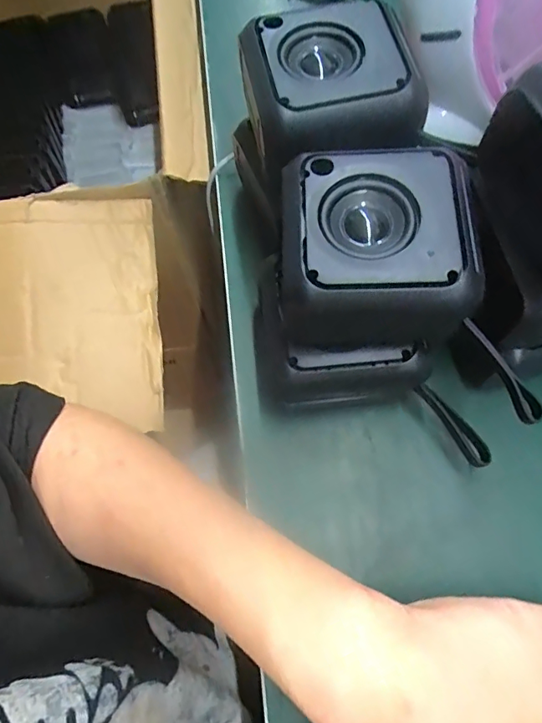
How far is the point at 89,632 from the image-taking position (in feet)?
0.87

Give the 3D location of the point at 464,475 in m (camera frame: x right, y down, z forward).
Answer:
(0.116, 0.068, 0.293)

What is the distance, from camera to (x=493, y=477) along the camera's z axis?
0.962 ft

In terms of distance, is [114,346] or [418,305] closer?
[418,305]

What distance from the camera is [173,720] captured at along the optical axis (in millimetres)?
287

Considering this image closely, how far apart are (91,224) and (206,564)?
0.30 meters

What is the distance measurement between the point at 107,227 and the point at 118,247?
0.03 meters

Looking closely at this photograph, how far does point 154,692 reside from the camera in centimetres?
27.5

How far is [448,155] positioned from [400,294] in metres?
0.08

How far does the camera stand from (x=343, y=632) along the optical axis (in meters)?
0.18

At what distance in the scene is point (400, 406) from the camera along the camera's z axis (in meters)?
0.31

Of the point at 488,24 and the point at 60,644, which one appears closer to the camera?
the point at 60,644

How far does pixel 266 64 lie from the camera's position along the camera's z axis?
10.34 inches

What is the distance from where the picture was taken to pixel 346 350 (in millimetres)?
265

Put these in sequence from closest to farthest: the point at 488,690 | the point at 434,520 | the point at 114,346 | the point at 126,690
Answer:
the point at 488,690 < the point at 126,690 < the point at 434,520 < the point at 114,346

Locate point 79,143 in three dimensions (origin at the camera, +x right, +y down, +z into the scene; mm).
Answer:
(-291, -331, 743)

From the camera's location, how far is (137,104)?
0.78 m

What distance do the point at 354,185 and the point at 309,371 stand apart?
97 millimetres

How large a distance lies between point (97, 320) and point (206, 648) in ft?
0.89

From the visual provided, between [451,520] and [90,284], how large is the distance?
305mm

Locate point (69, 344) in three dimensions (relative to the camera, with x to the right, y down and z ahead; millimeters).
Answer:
(-152, -13, 369)

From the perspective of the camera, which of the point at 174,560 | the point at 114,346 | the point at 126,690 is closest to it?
the point at 174,560

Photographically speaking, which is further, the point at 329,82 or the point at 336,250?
the point at 329,82
